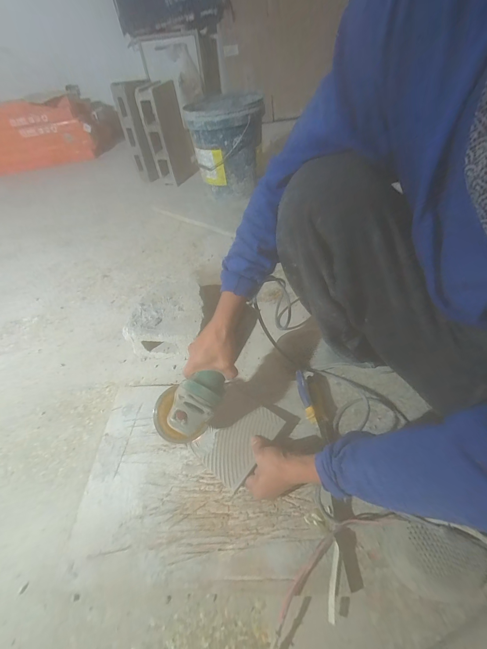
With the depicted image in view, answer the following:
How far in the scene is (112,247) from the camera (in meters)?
1.07

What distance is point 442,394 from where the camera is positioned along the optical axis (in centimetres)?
40.3

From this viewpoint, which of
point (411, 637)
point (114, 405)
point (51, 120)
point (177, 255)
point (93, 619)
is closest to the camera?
point (411, 637)

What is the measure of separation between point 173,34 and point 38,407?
2.53 m

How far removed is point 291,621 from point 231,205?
1214 mm

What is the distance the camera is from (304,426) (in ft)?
1.72

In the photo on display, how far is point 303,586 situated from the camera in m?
0.38

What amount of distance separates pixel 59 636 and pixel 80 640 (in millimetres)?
33

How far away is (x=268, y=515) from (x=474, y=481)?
311mm

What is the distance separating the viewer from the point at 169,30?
1866 millimetres

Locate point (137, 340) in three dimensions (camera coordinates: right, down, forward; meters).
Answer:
(-0.251, 0.039, 0.647)

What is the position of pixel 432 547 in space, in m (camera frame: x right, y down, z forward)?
(0.259, 0.306, 0.372)

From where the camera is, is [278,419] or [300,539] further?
[278,419]

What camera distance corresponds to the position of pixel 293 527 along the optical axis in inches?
16.71

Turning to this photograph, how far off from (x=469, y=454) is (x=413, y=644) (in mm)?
314

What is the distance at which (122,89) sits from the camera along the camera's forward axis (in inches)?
52.10

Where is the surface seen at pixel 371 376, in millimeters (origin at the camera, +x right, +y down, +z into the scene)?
(286, 116, 604)

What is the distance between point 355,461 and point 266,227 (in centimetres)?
32.7

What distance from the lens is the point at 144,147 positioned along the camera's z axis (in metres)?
1.37

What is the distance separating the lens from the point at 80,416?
60.7 centimetres

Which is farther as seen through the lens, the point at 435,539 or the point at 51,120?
the point at 51,120

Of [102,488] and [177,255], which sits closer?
[102,488]

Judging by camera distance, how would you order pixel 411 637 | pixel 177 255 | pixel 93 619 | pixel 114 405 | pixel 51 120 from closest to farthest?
1. pixel 411 637
2. pixel 93 619
3. pixel 114 405
4. pixel 177 255
5. pixel 51 120
